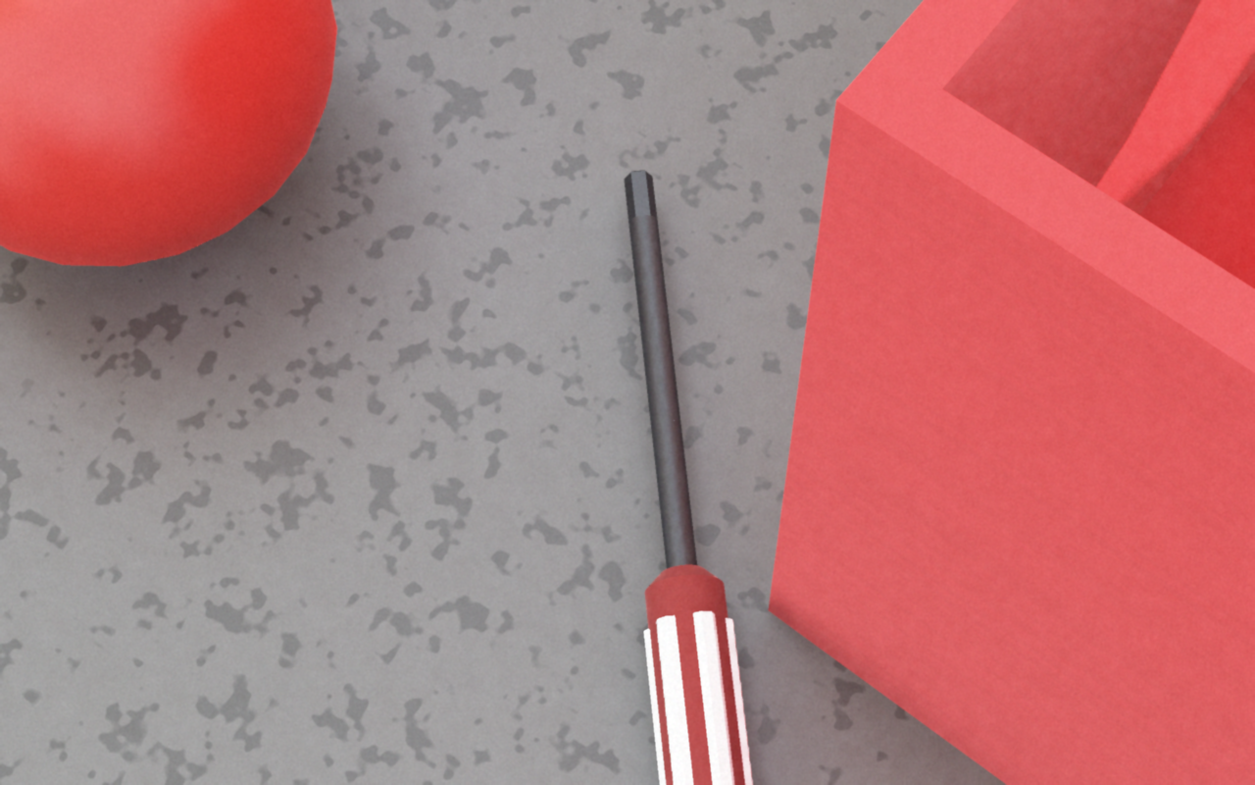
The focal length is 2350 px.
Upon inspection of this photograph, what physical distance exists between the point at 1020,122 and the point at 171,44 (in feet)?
0.496

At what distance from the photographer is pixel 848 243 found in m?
0.287

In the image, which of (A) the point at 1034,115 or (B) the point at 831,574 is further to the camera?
(B) the point at 831,574

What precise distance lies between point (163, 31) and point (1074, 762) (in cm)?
18.9

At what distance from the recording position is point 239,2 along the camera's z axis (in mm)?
394

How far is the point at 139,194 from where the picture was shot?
398 mm

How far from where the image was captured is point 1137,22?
33.4cm

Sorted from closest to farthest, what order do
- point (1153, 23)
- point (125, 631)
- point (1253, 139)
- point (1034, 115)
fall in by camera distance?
point (1034, 115) < point (1153, 23) < point (125, 631) < point (1253, 139)

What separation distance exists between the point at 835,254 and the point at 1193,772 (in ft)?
0.347

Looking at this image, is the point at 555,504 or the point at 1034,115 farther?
the point at 555,504

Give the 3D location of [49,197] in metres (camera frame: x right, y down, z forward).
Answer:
(-0.097, -0.033, 0.396)

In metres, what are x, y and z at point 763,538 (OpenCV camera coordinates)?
(0.024, 0.026, 0.423)

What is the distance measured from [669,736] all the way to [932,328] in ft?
0.418

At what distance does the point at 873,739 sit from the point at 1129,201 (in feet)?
0.355

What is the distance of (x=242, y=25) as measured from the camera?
39.4 centimetres

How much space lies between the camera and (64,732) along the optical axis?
40.9 centimetres

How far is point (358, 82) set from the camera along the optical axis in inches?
18.26

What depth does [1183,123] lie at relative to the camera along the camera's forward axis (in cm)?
42.5

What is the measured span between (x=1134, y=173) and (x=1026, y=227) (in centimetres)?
16.4

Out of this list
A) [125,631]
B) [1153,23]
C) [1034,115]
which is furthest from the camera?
[125,631]

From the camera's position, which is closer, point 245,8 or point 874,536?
point 874,536

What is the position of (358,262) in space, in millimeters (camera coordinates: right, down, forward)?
(-51, -25, 447)

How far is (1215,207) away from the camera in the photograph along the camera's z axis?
0.447 meters
